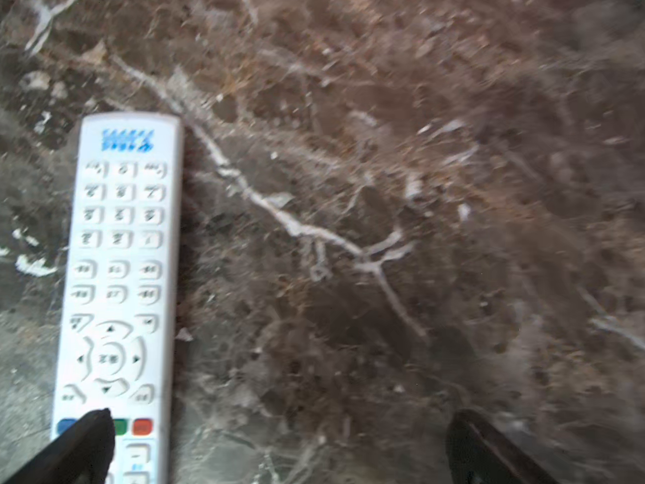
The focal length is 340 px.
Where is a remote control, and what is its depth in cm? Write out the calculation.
Pixel: (114, 367)
Endpoints: (62, 316), (173, 321)
Size in pixels = sqrt((173 - 62)^2 + (321 - 316)^2) = 111 px
True size ≈ 5.0 cm
Distance = focal length * true size / size in pixels = 340 * 5.0 / 111 = 15.3 cm
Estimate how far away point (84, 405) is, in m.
0.147
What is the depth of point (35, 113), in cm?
19.2
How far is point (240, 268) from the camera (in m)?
0.179
